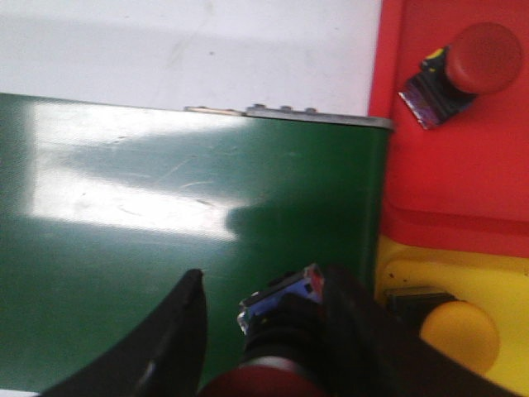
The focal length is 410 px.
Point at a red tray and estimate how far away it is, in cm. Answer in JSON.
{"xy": [458, 175], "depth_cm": 27.9}
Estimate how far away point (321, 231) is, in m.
0.209
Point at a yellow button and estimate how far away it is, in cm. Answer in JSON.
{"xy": [458, 328], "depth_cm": 19.7}
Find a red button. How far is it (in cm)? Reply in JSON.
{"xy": [483, 58], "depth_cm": 20.7}
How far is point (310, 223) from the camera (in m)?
0.209
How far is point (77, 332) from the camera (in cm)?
20.5
